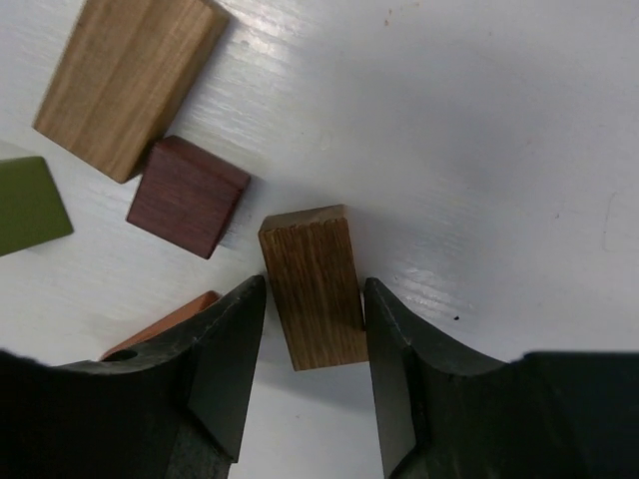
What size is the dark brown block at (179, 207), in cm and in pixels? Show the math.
Actual span ≈ 3.2 cm
Edge pixels: (164, 239), (207, 152)
Apparent span = √((207 - 164)² + (239 - 152)²) = 97 px
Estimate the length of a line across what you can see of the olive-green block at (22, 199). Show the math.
Actual span ≈ 2.9 cm
Edge pixels: (10, 160), (37, 243)
Apparent span = √((37 - 10)² + (243 - 160)²) = 87 px
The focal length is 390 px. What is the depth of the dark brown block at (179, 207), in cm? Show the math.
Distance = focal length · actual span / apparent span = 390 · 3.2 / 97 = 12.9 cm
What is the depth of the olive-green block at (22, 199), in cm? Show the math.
Distance = focal length · actual span / apparent span = 390 · 2.9 / 87 = 13.0 cm
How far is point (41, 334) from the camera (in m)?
0.161
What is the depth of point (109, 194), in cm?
13.6
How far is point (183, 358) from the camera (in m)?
0.074
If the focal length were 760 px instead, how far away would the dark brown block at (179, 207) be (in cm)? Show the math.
Distance = focal length · actual span / apparent span = 760 · 3.2 / 97 = 25.1 cm
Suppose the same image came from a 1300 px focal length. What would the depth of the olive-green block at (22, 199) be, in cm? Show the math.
Distance = focal length · actual span / apparent span = 1300 · 2.9 / 87 = 43.3 cm
